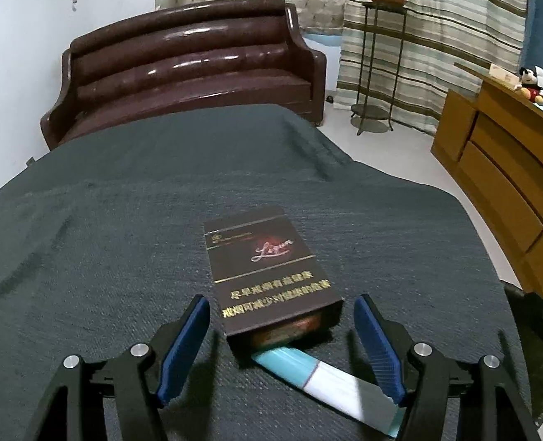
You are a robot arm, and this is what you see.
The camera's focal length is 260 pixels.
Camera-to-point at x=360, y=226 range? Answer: 18 cm or so.
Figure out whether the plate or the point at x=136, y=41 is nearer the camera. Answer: The camera can't see the plate from here.
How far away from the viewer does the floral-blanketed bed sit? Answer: I can't tell, because I don't see any floral-blanketed bed.
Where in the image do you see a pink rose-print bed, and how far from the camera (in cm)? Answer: I can't tell, because I don't see any pink rose-print bed.
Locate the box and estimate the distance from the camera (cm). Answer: x=268, y=275, 12 cm
